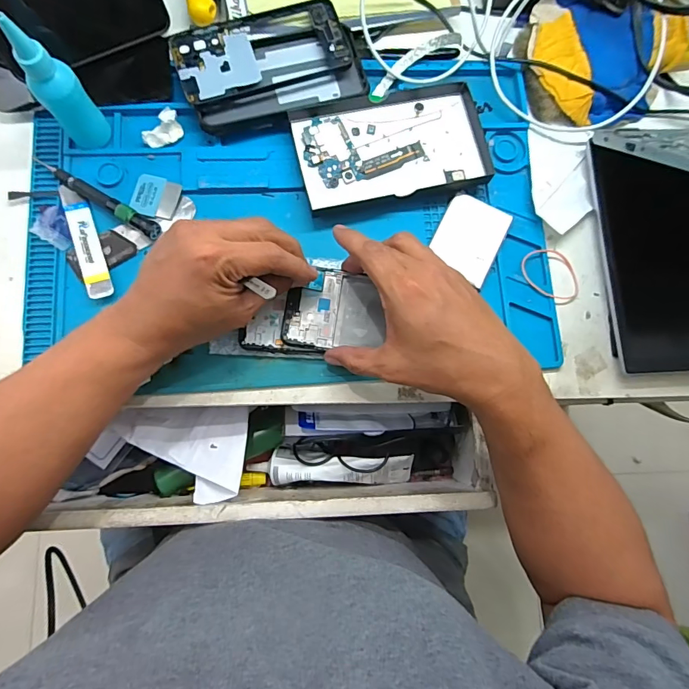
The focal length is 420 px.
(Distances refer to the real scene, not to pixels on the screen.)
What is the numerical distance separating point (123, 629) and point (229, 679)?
0.099 m

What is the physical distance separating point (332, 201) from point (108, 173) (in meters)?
0.210

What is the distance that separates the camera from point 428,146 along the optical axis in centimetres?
41.3

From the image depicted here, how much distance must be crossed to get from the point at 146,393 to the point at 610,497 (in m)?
0.379

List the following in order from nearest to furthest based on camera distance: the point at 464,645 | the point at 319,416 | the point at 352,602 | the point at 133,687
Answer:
the point at 133,687 < the point at 464,645 < the point at 352,602 < the point at 319,416

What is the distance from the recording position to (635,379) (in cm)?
40.0

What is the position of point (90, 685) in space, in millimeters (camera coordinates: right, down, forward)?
(-135, 181, 225)

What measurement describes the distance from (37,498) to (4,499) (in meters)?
0.023

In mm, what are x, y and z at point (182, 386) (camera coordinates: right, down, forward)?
(-143, 37, 373)

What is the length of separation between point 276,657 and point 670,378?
41.7 centimetres

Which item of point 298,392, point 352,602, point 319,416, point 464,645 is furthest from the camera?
point 319,416

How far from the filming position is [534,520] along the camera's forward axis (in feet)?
1.069

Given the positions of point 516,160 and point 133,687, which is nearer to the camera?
point 133,687

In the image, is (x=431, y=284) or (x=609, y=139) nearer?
(x=431, y=284)

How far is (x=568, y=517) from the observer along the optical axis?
1.017 feet

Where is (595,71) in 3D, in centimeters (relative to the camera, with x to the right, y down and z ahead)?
(25.6, -27.8, 43.1)

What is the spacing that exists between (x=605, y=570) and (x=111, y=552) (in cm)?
53.8

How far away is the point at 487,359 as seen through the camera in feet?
0.945

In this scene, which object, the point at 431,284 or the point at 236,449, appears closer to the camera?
the point at 431,284

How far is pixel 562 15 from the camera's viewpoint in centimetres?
43.5

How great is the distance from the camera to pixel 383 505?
38.8cm

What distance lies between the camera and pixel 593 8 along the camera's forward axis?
427 millimetres

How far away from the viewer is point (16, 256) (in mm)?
383
